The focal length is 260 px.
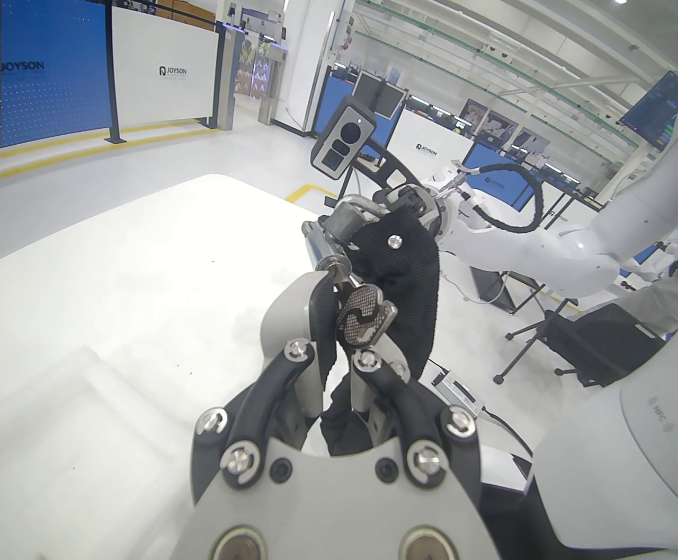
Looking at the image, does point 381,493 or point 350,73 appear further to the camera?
point 350,73

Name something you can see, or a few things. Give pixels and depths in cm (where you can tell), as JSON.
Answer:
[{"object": "lock", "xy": [344, 220]}, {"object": "key", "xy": [365, 318], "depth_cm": 11.0}]

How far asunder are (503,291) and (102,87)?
13.386 feet

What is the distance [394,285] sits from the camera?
14.8 centimetres

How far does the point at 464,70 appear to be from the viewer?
4122mm

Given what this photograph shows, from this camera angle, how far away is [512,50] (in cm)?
369.4

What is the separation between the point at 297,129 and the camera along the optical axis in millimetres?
4110

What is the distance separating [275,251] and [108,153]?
108.97 inches

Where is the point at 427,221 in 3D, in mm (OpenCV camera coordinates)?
(83, -61, 224)

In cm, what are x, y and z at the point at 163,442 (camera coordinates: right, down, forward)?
(-15.9, 14.0, 22.5)

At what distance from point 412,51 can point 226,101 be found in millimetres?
3395

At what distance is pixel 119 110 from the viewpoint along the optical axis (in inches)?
89.82

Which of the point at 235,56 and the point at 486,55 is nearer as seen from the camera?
the point at 235,56

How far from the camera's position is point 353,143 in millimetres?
232

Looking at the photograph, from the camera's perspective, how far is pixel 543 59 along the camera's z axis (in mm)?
3524

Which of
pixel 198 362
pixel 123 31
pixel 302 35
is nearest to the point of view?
pixel 198 362

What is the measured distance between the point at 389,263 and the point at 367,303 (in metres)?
0.041

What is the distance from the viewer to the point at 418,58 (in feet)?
13.667
